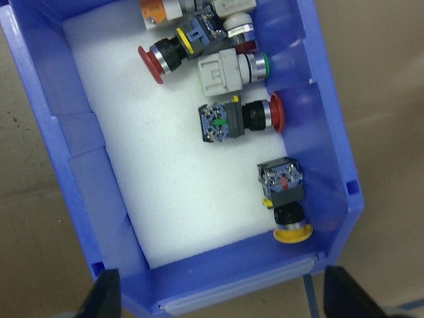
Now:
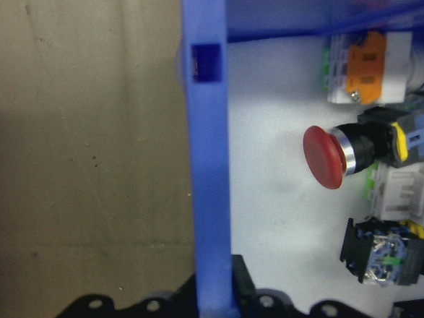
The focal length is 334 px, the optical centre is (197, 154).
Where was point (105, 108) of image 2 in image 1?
[15, 81]
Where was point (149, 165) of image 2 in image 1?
hidden
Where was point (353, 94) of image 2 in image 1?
[152, 19]
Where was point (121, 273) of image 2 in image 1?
[57, 208]
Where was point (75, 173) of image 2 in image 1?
[4, 135]
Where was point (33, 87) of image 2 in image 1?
out of view
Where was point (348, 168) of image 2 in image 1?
[164, 68]
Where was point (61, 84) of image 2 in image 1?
out of view
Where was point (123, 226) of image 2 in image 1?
[49, 169]
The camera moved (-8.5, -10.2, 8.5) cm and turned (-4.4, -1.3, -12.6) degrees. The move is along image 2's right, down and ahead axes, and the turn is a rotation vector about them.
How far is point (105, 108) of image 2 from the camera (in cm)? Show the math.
Match in image 1: (15, 81)
Lens distortion: small
Corrected for the turn = (15, 81) rotated by (4.4, 1.3, 12.6) degrees = (44, 17)
Shift in y = 17 - 108 = -91 px
Pixels from centre = 17 - 154 = -137 px
Depth = (focal length * move down - pixels from centre * move ahead) / shift = (334 * (-10.2) - (-137) * 8.5) / (-91) = (-3406.8 - (-1164.5)) / (-91) = -2242.3 / (-91) = 24.6 cm
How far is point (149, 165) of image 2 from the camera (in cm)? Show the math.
Match in image 1: hidden, so can't triangulate
Depth by eye ~ 25.8 cm
